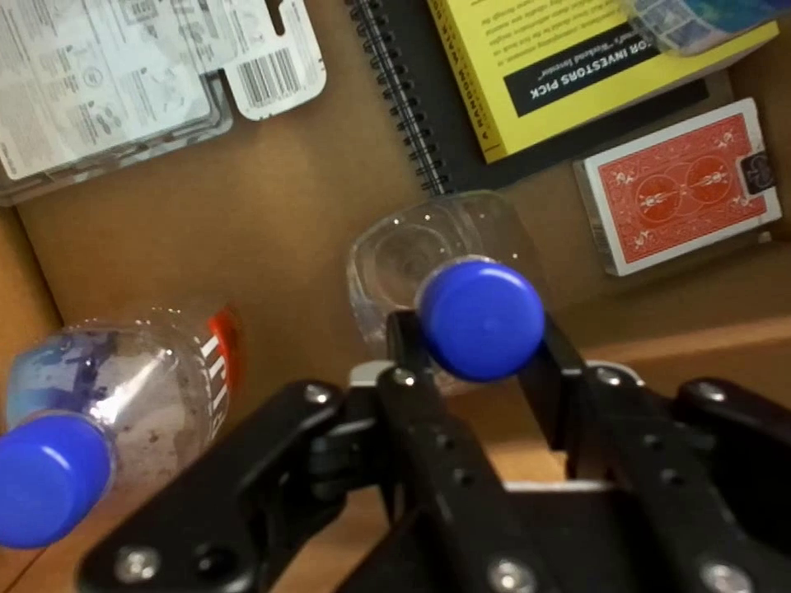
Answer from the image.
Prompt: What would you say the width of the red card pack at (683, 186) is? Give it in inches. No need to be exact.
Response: 3 in

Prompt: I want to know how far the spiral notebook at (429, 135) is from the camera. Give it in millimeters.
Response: 311 mm

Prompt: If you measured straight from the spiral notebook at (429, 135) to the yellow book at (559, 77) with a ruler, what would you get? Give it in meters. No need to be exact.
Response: 0.07 m

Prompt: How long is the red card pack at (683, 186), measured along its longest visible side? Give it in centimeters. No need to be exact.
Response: 9 cm

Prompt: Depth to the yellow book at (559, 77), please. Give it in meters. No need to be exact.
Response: 0.28 m

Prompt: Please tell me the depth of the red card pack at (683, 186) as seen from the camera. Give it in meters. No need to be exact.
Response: 0.31 m

